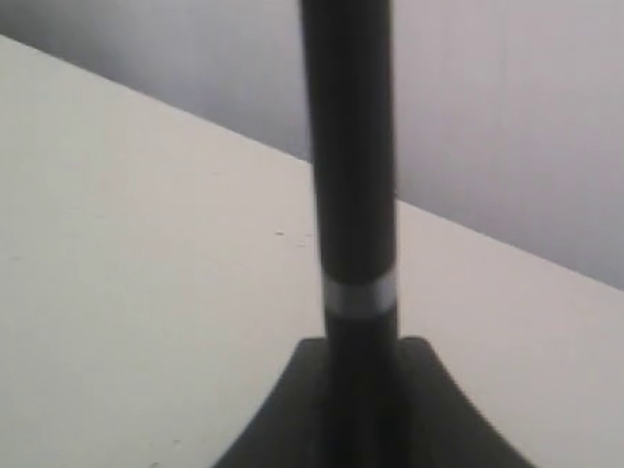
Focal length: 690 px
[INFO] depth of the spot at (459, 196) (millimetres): 577
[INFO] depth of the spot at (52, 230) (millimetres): 534
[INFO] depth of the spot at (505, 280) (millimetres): 443
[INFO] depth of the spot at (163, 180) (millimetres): 569
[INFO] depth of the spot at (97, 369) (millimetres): 426
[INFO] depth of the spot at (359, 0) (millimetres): 71
